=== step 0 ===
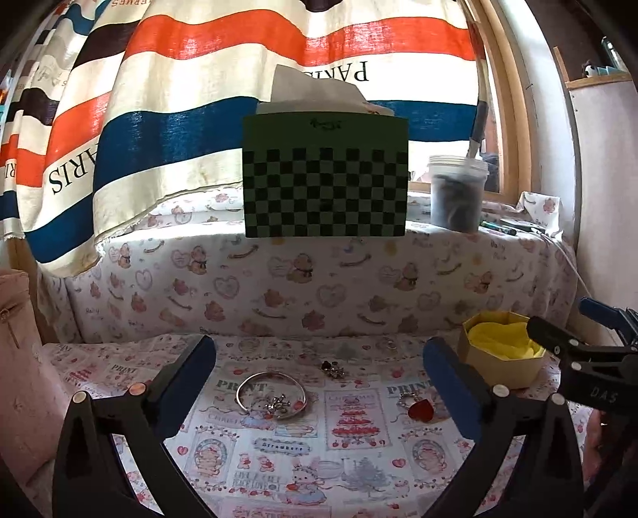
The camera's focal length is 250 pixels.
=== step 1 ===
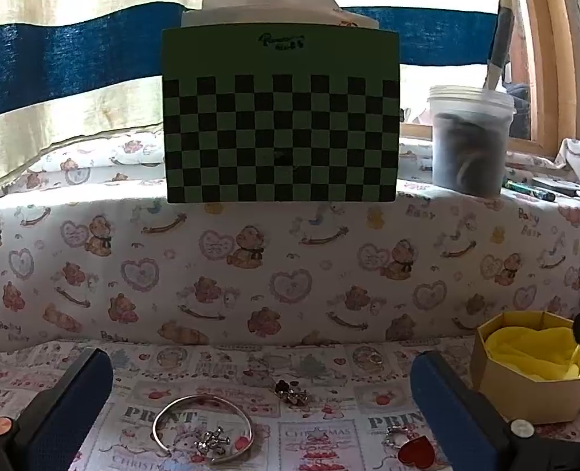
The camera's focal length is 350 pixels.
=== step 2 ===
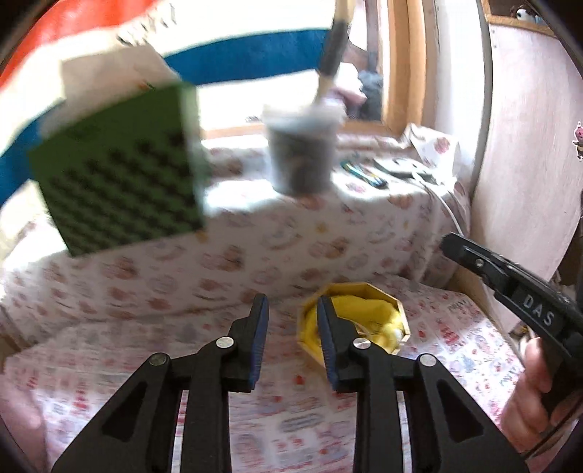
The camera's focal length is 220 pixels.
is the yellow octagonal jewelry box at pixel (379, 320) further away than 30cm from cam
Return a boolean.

false

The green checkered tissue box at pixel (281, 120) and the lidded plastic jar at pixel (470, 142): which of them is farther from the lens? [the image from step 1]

lidded plastic jar

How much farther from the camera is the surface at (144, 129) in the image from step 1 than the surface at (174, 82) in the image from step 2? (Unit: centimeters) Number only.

14.5

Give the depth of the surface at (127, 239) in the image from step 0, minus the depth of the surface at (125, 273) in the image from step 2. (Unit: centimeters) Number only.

6.6

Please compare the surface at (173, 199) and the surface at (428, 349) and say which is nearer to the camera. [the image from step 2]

surface at (173, 199)

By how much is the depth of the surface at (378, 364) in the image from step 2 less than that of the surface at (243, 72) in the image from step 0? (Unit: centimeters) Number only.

14.8

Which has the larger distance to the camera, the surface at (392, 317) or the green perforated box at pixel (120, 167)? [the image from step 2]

surface at (392, 317)

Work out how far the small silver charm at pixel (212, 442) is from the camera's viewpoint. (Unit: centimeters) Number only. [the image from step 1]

19.4

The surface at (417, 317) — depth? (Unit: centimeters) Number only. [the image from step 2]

27.4

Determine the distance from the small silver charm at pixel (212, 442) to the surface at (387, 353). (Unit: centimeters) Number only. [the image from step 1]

17.8

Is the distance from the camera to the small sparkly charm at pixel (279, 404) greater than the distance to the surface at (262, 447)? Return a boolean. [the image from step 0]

true

